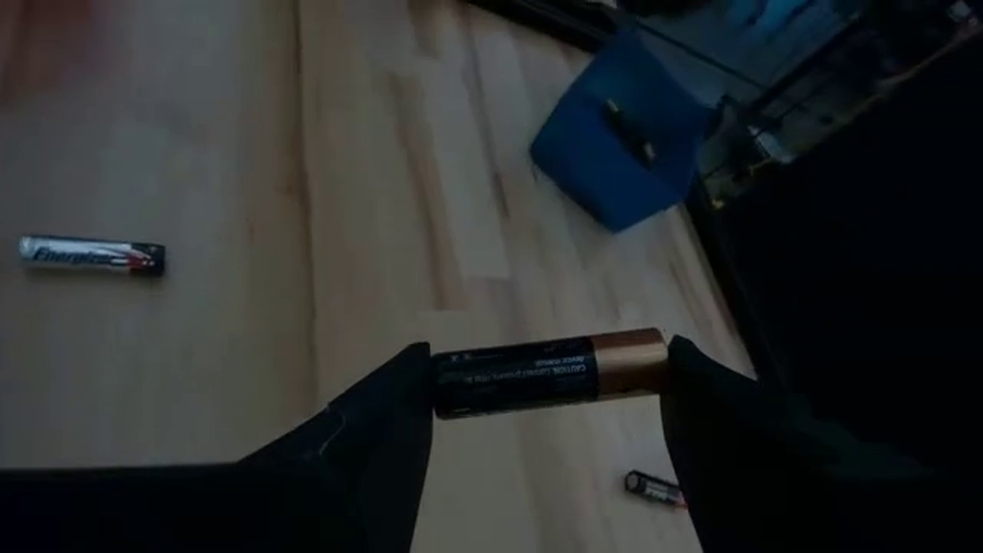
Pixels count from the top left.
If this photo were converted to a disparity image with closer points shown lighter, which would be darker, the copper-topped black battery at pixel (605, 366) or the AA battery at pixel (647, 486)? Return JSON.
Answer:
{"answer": "the AA battery"}
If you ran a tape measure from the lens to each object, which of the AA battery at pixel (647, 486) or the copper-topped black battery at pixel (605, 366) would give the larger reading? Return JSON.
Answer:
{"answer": "the AA battery"}
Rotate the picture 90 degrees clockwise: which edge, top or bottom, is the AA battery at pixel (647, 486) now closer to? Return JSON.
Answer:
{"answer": "bottom"}
